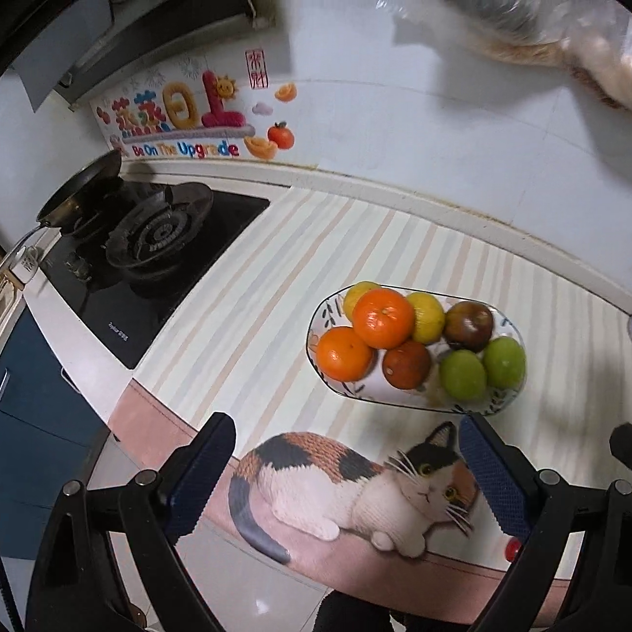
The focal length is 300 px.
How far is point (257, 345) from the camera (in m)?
0.39
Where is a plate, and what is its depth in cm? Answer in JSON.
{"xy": [374, 387], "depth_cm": 34.2}
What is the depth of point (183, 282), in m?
0.45
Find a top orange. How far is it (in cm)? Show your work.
Location: (382, 321)
Edge pixels: (361, 297), (405, 340)
Size in pixels = sqrt((405 - 361)**2 + (340 - 297)**2) = 62 px
Physical size ~ 6.3 cm
Depth = focal length * physical size / size in pixels = 300 * 6.3 / 62 = 30.5 cm
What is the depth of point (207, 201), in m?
0.47
